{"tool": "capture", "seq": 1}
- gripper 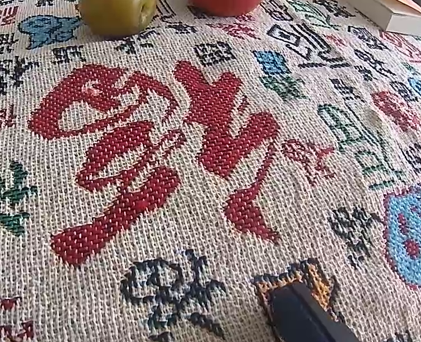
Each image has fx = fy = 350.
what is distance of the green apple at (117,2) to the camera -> 18.9 cm
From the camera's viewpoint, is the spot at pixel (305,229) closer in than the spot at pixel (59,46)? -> yep
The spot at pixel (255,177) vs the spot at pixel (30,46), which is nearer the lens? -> the spot at pixel (255,177)
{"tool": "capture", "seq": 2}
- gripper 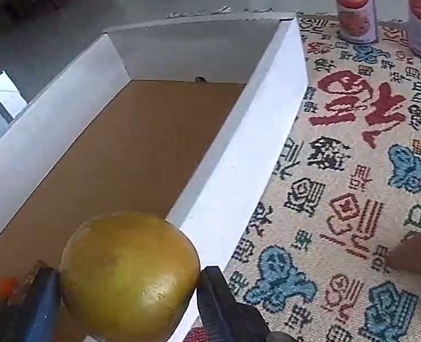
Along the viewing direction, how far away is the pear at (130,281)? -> 10.1 cm
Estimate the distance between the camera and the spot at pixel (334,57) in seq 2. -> 46.3 cm
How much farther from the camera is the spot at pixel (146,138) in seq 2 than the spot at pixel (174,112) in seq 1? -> 27.7 cm
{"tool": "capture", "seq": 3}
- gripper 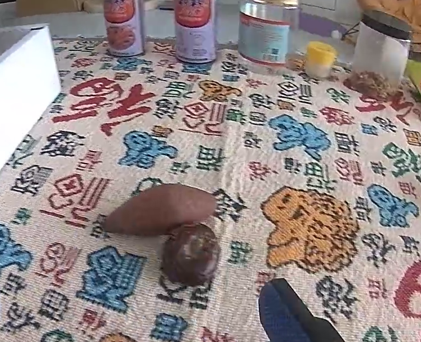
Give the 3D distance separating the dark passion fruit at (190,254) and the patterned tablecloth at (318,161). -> 19.1 cm
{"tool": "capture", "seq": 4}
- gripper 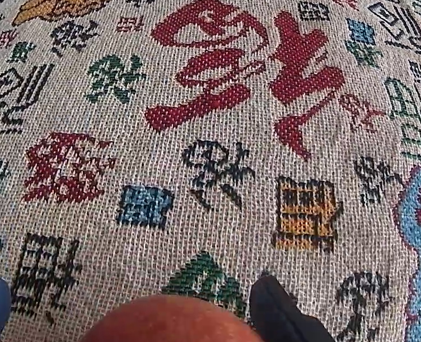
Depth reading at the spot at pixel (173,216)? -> 15.2 cm
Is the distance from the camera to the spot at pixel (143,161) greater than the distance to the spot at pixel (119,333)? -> yep
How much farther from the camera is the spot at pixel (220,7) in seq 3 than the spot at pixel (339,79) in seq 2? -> 207.6 cm
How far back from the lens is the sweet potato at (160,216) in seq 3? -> 25.0 cm
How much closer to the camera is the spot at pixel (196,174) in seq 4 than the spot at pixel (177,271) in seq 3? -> 6.7 cm
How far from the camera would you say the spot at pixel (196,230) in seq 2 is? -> 24.0 cm
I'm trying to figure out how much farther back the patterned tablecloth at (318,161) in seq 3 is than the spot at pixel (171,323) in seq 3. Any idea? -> 14.1 cm
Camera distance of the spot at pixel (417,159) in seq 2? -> 31.6 cm
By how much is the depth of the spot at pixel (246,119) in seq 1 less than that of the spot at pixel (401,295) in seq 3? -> 6.6 cm
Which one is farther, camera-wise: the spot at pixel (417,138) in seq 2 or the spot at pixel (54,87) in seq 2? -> the spot at pixel (54,87) in seq 2
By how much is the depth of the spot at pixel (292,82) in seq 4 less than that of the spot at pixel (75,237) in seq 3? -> 6.5 cm
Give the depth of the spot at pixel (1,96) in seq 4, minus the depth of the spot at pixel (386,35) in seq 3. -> -24.1 cm
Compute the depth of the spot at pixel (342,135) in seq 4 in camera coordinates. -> 17.8 cm
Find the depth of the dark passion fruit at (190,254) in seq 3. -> 23.4 cm
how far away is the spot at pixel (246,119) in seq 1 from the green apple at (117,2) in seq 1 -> 10.6 cm
